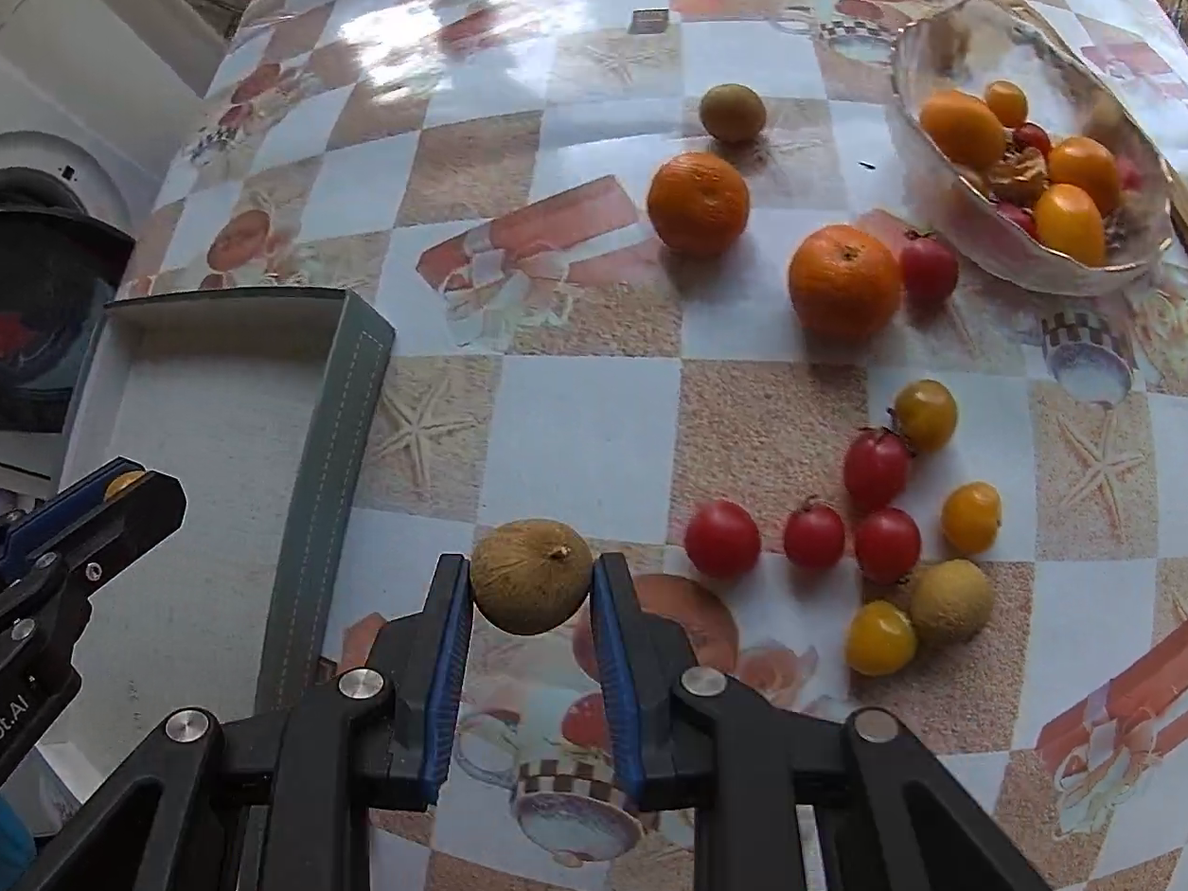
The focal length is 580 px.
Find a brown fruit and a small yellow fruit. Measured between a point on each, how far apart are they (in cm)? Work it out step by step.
Brown fruit: pixel (529, 568), depth ≈ 10.5 cm
Small yellow fruit: pixel (881, 637), depth ≈ 13.4 cm
Offset in the image plane ≈ 10.5 cm
Depth offset = 13.4 - 10.5 = 2.9 cm
Total distance = sqrt(offset in the image plane^2 + depth offset^2) = sqrt(10.5^2 + 2.9^2) = 10.9 cm
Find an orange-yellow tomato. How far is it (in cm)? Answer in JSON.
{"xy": [970, 513], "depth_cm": 13.3}
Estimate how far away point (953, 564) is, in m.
0.131
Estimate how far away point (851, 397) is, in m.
0.171
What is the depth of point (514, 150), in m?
0.245
